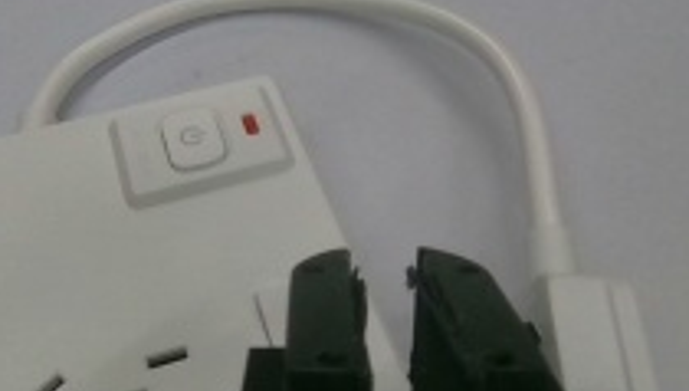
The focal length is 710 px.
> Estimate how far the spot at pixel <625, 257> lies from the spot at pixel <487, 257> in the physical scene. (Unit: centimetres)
3.5 centimetres
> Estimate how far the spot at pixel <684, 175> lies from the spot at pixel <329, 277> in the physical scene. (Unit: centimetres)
14.1 centimetres
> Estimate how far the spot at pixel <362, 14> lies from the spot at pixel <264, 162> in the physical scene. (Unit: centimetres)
9.1 centimetres
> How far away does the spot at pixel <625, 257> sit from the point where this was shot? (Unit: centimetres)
18.2 centimetres
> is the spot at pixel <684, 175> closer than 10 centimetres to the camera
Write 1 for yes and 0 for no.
0
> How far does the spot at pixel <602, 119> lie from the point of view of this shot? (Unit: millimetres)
212 millimetres
